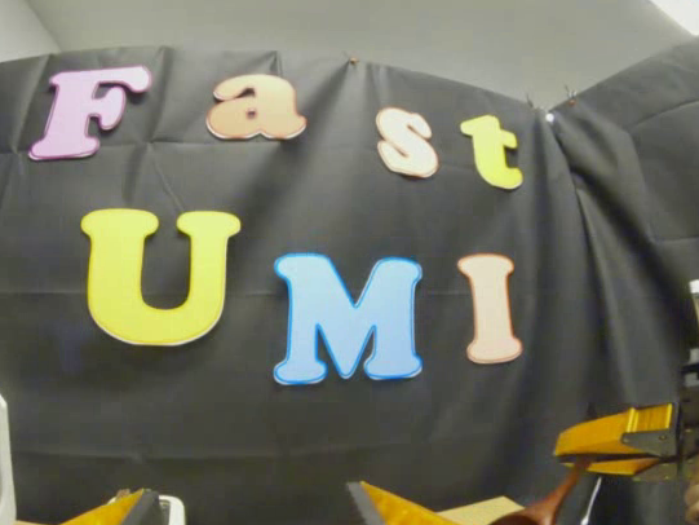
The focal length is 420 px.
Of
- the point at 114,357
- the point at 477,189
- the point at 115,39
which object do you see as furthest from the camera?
the point at 115,39

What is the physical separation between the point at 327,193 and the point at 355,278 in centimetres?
24.7

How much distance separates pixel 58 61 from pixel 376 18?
73.20 inches

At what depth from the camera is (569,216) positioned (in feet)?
3.64

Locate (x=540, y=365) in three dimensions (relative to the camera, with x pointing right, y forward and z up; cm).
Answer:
(56.2, 106.0, -30.1)

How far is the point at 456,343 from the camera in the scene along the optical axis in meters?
1.03

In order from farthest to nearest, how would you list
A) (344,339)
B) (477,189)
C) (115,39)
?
1. (115,39)
2. (477,189)
3. (344,339)

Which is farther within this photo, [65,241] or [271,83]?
[271,83]

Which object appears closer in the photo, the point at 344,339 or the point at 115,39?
the point at 344,339

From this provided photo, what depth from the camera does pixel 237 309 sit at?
87.1 cm

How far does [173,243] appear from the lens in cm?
86.4

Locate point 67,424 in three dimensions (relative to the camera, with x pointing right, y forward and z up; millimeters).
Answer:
(-593, 668, -391)

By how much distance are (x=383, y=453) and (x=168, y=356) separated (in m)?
0.57

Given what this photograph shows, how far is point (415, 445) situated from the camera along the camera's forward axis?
0.93 meters

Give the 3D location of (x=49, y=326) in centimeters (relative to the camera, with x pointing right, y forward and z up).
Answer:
(-64.1, 70.9, -14.3)

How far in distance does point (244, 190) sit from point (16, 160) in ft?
1.99

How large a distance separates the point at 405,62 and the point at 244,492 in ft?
8.84

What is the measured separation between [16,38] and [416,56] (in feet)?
7.78

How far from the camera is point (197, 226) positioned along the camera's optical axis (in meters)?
0.88

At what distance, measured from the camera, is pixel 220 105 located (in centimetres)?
98.3

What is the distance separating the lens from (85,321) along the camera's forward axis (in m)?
0.74

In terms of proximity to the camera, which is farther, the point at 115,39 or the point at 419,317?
the point at 115,39

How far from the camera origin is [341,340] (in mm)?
926
